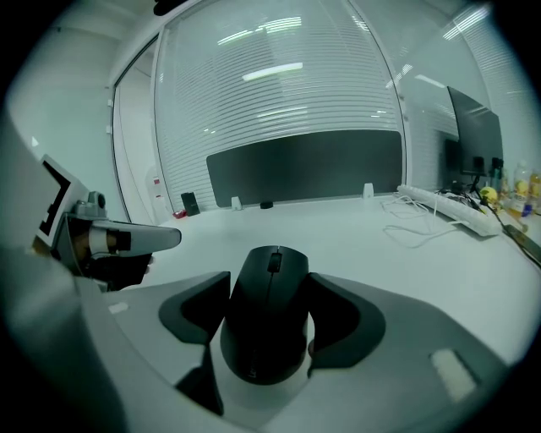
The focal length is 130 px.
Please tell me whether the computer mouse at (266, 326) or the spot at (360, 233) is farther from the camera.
That's the spot at (360, 233).
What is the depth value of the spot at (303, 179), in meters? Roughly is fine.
Approximately 0.45 m.
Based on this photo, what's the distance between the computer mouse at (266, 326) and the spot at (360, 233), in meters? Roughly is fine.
Estimated: 0.24 m.
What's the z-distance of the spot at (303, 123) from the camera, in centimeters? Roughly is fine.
About 40 cm from the camera.
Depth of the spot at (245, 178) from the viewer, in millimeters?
The spot at (245, 178) sits about 490 mm away.
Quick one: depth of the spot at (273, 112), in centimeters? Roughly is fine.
Roughly 40 cm.
